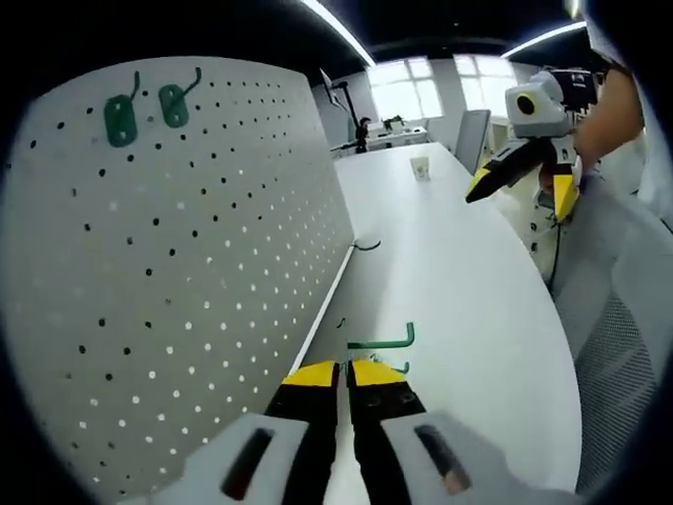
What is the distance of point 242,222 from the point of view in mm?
197

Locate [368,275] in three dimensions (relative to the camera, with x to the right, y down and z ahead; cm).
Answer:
(5.0, 3.0, 38.5)

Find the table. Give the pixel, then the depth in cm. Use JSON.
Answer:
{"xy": [463, 316], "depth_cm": 25.2}

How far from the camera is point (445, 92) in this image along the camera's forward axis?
386.6 cm

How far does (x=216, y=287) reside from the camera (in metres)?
0.166

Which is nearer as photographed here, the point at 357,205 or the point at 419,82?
the point at 357,205

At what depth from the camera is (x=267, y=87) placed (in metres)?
0.218

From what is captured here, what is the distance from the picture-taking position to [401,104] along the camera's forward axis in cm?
437.4

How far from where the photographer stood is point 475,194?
0.657ft

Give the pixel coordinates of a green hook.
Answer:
(384, 344)

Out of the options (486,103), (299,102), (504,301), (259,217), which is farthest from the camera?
(486,103)

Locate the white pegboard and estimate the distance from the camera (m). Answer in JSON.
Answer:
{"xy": [158, 263], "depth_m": 0.117}

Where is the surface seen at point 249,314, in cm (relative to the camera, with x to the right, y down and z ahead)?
(-8.8, 5.5, 19.9)

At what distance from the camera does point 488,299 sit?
257 millimetres

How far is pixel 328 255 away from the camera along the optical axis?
1.197 feet

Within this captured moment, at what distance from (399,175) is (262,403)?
918mm

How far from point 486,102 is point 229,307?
6.025m

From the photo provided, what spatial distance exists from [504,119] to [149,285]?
5.341 metres

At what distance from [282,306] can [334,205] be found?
0.223 m

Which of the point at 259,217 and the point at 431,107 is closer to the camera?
the point at 259,217

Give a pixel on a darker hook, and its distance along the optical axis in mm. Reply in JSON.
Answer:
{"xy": [366, 246], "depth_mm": 465}
